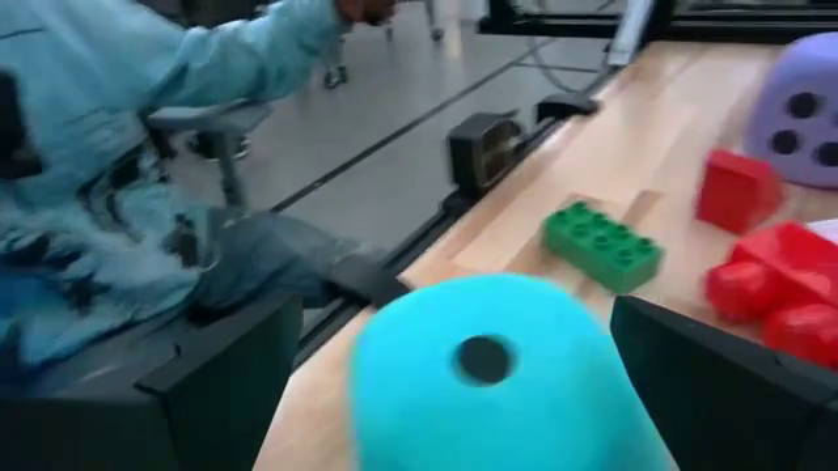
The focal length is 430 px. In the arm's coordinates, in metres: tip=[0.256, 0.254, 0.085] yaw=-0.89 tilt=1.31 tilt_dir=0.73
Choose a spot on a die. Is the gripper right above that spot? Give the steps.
Die: at (487, 369)
Spot straight below the gripper: (468, 360)
Offset right in the image ≈ 0.005 m
Offset up in the image ≈ -0.004 m
Image right, in the arm's axes = (cos(yaw), sin(yaw)) = (cos(-0.89), sin(-0.89)) = (0.629, -0.777)
Image up, in the arm's axes = (-sin(yaw), cos(yaw)) = (0.777, 0.629)
Move = offset right · image right + offset up · image up = 0.005 · (0.629, -0.777) + (-0.004) · (0.777, 0.629) = (0.000, -0.006) m
Goal = tip + move = (0.256, 0.254) + (0.000, -0.006) = (0.256, 0.248) m
Length of the move = √(0.000² + (-0.006)²) = 0.006 m
Lined up (within 0.02 m)? 0.006 < 0.02, so yes
